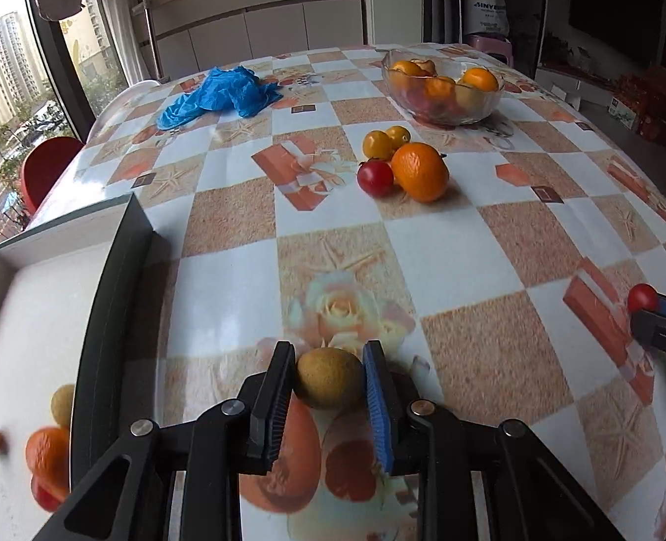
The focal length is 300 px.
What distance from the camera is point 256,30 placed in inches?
43.49

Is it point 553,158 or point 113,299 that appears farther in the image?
point 553,158

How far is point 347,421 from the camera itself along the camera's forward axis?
0.11 m

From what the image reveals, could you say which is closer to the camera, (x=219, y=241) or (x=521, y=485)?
(x=521, y=485)

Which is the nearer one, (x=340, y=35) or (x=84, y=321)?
(x=84, y=321)

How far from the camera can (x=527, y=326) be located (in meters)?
0.13

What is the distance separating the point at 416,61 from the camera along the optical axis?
26.4 centimetres

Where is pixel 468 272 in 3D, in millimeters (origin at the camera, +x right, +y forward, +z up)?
(72, 150, -1)

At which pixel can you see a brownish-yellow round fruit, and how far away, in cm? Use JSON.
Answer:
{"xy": [329, 377], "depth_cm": 9.9}

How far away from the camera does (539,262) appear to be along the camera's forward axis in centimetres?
14.9

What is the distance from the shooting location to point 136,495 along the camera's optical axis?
39mm

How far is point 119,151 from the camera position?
290 millimetres

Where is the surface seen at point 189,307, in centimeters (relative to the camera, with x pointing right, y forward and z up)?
(-7.7, 14.9, -2.0)

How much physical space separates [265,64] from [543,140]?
0.44 meters

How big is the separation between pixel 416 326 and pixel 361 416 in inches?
1.90

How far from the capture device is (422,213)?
0.583 ft

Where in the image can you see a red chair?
[47, 167]

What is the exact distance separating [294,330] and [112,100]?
1.38 meters

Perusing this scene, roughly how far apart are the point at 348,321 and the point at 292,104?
26.4cm

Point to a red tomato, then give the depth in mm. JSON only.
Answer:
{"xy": [375, 177], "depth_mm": 178}
